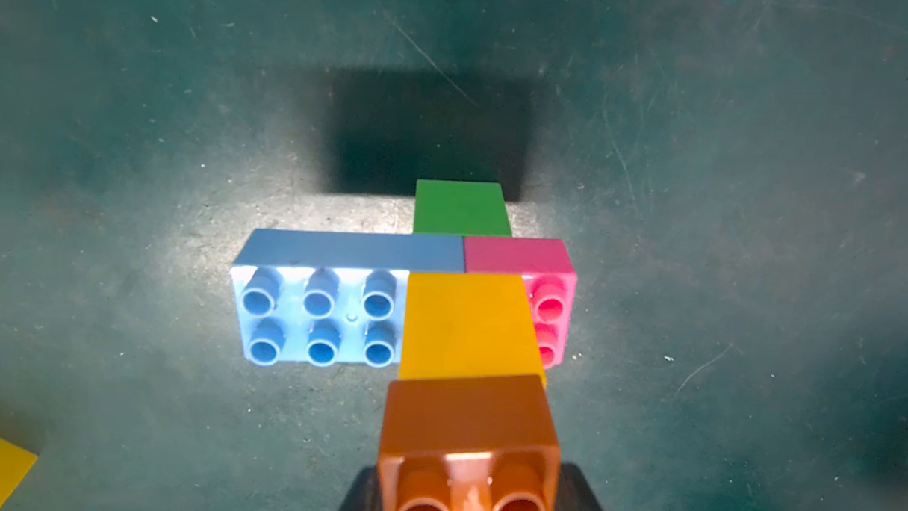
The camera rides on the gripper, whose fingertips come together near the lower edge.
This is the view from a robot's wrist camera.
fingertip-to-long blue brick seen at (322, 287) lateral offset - left 3.6 cm
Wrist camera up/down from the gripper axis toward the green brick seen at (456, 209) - up
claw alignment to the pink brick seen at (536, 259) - right 2.2 cm, then up 1.5 cm
